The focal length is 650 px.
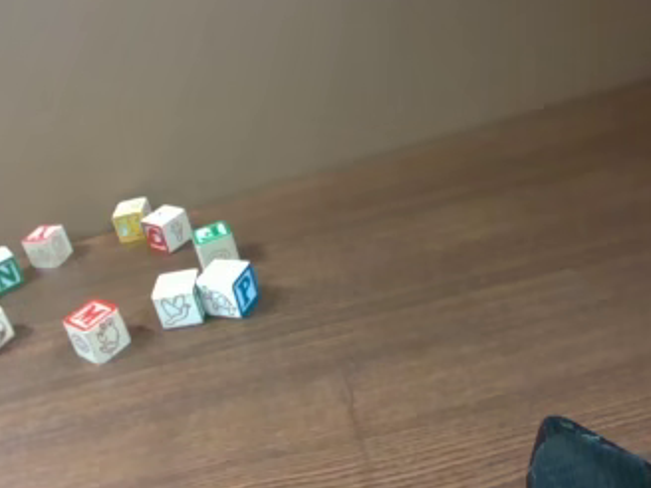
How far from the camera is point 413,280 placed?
0.450 meters

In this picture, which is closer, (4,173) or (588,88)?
(4,173)

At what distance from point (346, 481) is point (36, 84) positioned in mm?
433

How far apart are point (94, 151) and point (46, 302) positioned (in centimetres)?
15.3

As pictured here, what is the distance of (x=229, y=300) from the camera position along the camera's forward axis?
0.440 meters

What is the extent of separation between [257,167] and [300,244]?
14.1cm

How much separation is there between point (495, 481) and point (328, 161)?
0.392 meters

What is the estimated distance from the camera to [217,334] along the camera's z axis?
43.7cm

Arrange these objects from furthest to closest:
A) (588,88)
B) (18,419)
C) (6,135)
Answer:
(588,88) > (6,135) > (18,419)

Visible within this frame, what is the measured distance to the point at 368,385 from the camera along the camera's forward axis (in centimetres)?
37.0

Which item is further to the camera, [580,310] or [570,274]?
[570,274]

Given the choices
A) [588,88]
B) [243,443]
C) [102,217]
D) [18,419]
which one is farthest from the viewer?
[588,88]

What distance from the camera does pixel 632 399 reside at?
333 mm

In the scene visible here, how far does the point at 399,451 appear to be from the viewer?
328mm

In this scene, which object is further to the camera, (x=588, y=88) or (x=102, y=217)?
(x=588, y=88)

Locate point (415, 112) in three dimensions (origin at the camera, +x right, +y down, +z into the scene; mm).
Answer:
(85, -128, 640)

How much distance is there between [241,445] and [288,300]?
13.0cm

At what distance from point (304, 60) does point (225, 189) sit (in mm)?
146

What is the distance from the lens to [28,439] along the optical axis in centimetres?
37.8

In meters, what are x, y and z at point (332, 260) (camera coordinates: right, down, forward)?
(0.003, 0.012, 0.493)

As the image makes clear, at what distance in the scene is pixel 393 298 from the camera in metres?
0.437

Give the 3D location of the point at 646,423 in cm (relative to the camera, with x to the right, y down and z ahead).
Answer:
(14.2, 8.1, 32.1)

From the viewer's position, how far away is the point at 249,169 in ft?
2.060
